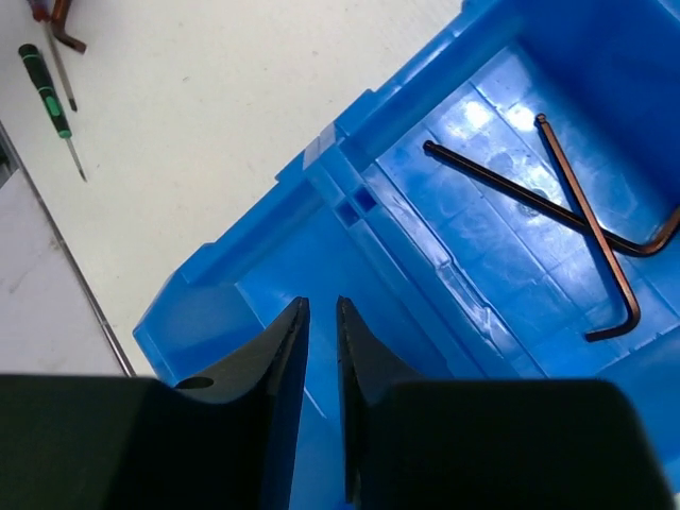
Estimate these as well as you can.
Of the black-handled screwdriver at (29, 53) and the blue bin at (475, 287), the one closer to the gripper's fingertips is the blue bin.
To bring the tool in line with the dark brown hex key at (624, 287), nudge it right.
The approach-axis offset between the TCP and the dark brown hex key at (624, 287) is 6 centimeters.
